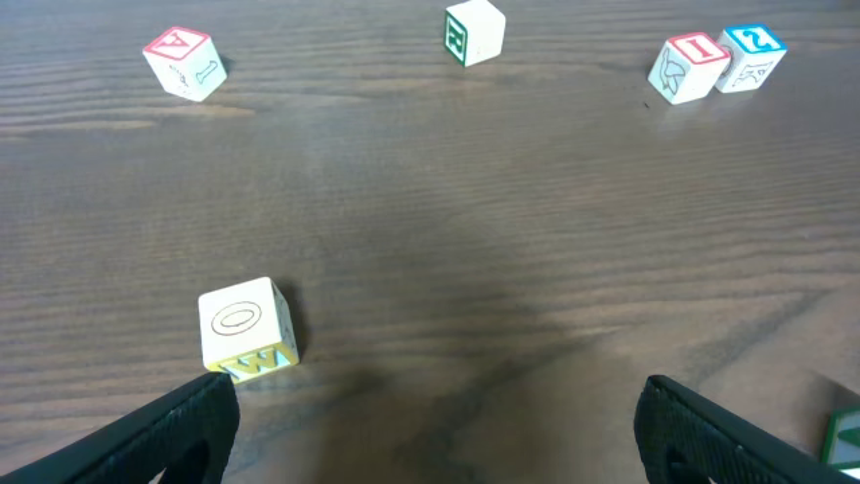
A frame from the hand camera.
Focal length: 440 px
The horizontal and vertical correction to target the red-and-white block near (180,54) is 153mm to the left and 60mm up.
